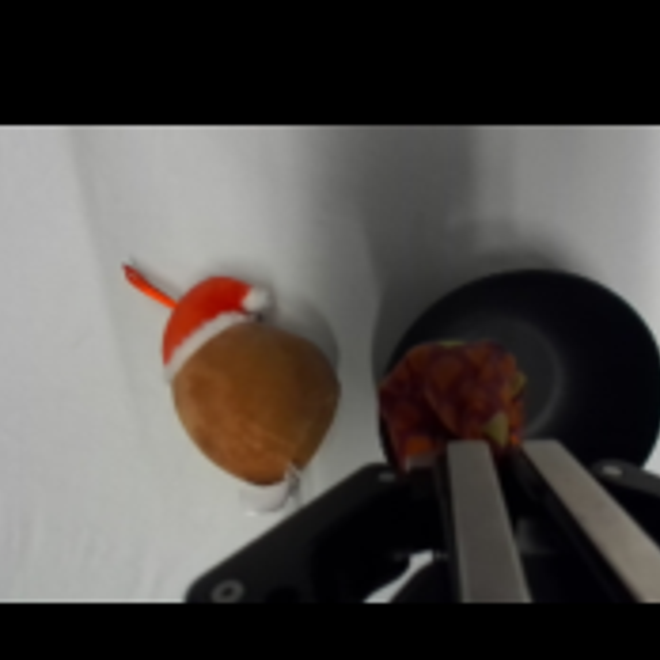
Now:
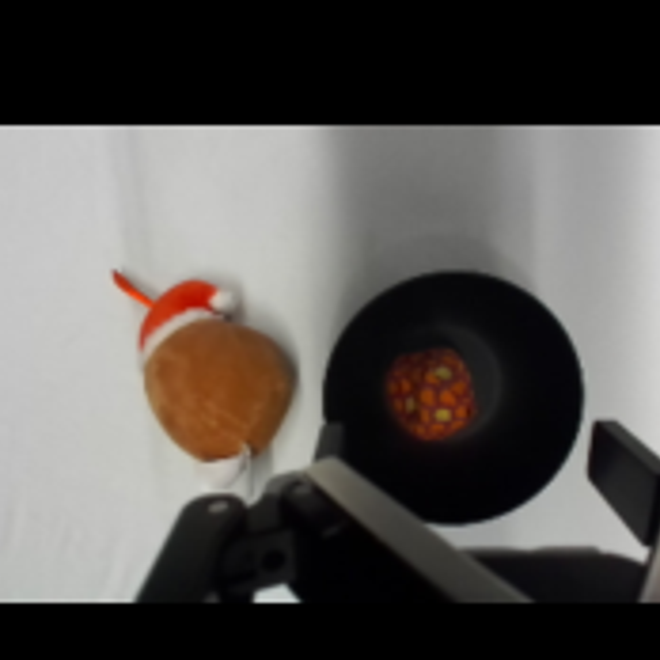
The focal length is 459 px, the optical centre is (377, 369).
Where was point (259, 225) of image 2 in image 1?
[291, 208]
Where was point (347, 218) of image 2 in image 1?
[393, 198]
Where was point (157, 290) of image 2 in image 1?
[176, 286]
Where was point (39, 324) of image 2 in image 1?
[40, 325]
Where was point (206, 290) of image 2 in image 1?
[237, 290]
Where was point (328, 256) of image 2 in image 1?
[371, 243]
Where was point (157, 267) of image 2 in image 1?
[169, 257]
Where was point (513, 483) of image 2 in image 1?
hidden
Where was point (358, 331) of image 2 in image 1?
[416, 337]
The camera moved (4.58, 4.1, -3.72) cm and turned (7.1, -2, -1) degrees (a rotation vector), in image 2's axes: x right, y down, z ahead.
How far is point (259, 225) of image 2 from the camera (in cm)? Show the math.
In image 1: (291, 208)
Lens distortion: small
With the camera's turn undone = (291, 208) rotated by (-7.1, 2, 1) degrees = (312, 269)
Disparity in x = 312 − 259 = 53 px
Pixels from centre = 312 − 377 = -65 px
Depth = (focal length × move right − pixels from centre × move ahead) / disparity = (459 × 4.58 − (-65) × (-3.72)) / 53 = (2102.22 − 241.8) / 53 = 1860.42 / 53 = 35.1 cm
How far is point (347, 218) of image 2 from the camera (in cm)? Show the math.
In image 1: (393, 198)
Lens distortion: small
With the camera's turn undone = (393, 198) rotated by (-7.1, 2, 1) degrees = (411, 260)
Disparity in x = 411 − 347 = 64 px
Pixels from centre = 411 − 377 = 34 px
Depth = (focal length × move right − pixels from centre × move ahead) / disparity = (459 × 4.58 − 34 × (-3.72)) / 64 = (2102.22 − (-126.48)) / 64 = 2228.7 / 64 = 34.8 cm
